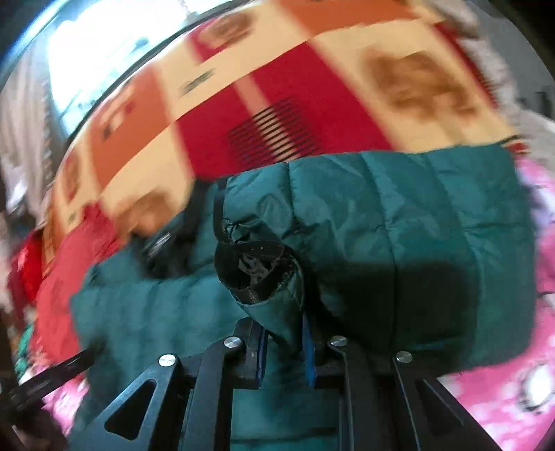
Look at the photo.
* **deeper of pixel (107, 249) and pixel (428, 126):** Pixel (107, 249)
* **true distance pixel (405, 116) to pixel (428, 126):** 4 centimetres
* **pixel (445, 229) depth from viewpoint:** 8 centimetres
